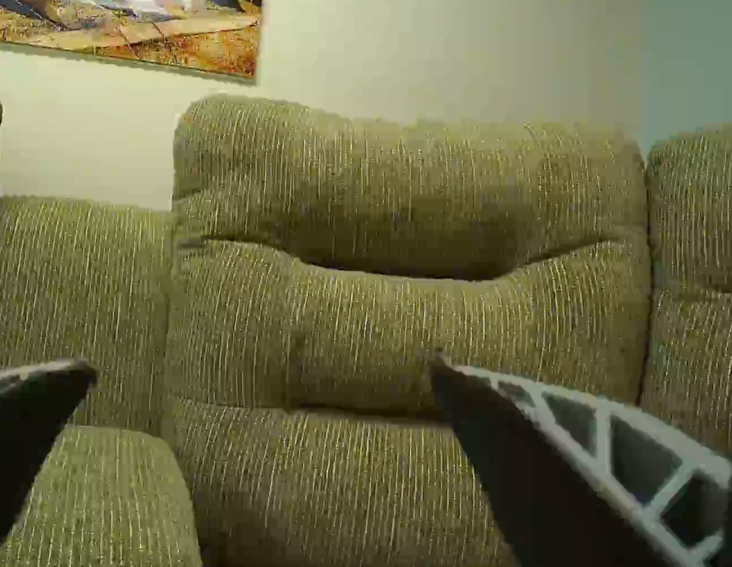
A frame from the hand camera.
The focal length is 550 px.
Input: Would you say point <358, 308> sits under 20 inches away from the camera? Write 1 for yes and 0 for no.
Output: 0
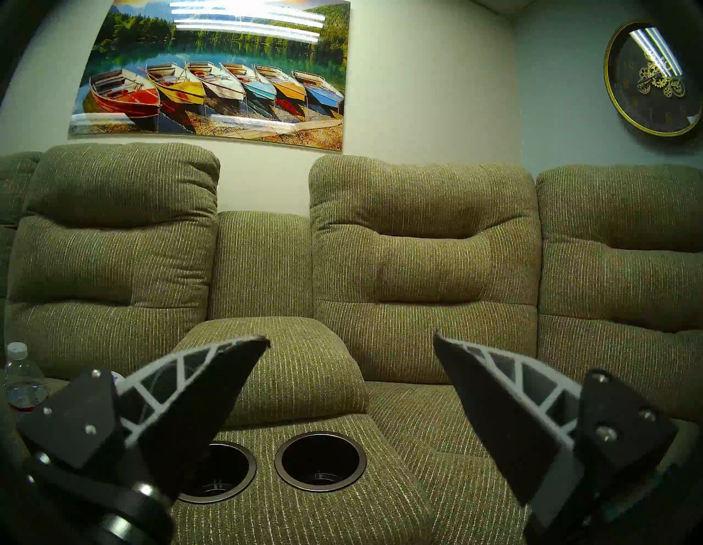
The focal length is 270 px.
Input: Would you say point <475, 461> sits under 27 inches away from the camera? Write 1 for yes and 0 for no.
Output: 1
